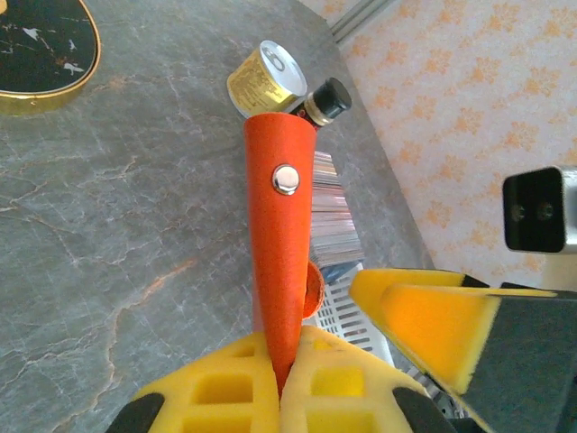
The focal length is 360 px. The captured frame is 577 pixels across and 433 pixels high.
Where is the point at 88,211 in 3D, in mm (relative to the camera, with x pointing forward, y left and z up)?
(244, 135, 4)

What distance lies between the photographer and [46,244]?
0.217 metres

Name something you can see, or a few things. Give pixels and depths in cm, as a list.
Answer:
- white slotted tray (344, 317): 38.6 cm

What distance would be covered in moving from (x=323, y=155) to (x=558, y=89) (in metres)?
0.473

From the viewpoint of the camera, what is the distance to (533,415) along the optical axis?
4.39 inches

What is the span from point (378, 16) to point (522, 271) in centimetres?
61.2

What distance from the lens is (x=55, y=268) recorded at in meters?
0.215

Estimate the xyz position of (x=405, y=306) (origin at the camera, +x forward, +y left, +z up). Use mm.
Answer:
(129, -44, -32)

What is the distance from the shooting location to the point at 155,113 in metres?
0.324

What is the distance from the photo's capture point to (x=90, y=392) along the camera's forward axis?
0.203m

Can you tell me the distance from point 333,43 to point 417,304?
775 mm

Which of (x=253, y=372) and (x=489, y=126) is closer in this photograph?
(x=253, y=372)

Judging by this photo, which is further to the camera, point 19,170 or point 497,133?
point 497,133

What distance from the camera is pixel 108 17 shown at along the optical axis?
329mm

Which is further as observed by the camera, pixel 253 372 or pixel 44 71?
pixel 44 71

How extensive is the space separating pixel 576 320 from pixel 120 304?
9.37 inches

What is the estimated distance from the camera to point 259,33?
53.9cm

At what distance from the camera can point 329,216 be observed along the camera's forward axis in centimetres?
36.0
